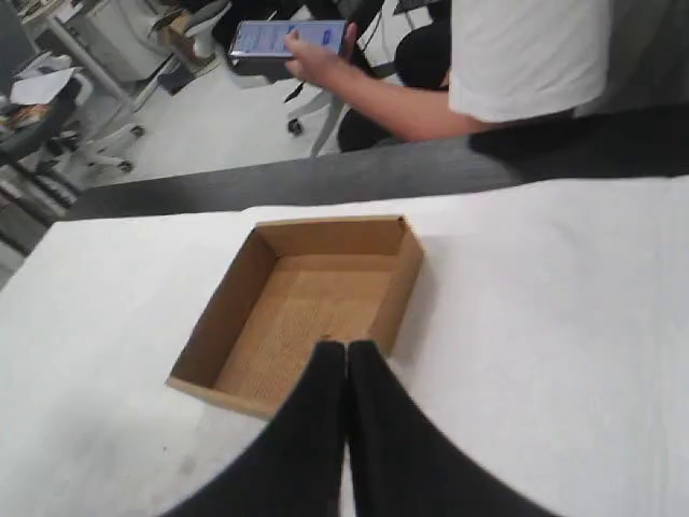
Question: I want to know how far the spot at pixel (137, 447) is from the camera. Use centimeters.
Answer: 41 centimetres

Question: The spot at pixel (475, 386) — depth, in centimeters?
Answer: 31 centimetres

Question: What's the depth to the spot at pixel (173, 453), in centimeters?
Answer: 39 centimetres

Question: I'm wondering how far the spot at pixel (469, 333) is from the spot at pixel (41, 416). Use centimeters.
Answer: 42 centimetres

